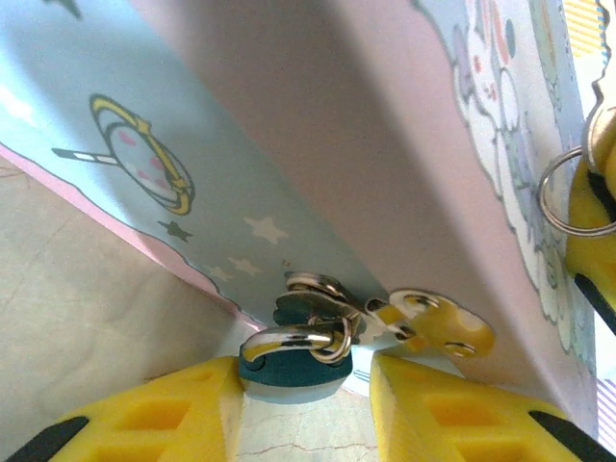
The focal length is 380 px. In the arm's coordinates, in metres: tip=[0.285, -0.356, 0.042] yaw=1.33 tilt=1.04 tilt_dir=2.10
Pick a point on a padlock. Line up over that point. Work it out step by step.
Padlock: at (293, 364)
Where the gripper would land: (305, 375)
Error right in the picture: about -0.011 m
Error up in the picture: about 0.004 m
Picture right, in the arm's axes = (cos(yaw), sin(yaw)) = (cos(1.33), sin(1.33)) = (0.238, 0.971)
Picture up, in the arm's axes = (-sin(yaw), cos(yaw)) = (-0.971, 0.238)
Move = error right * picture right + error up * picture up = -0.011 * (0.238, 0.971) + 0.004 * (-0.971, 0.238) = (-0.007, -0.010) m
Target = tip + move = (0.285, -0.356) + (-0.007, -0.010) = (0.278, -0.366) m
Length of the move = sqrt((-0.007)^2 + (-0.010)^2) = 0.012 m
Lined up before the move (within 0.02 m)? 0.012 < 0.02, so yes
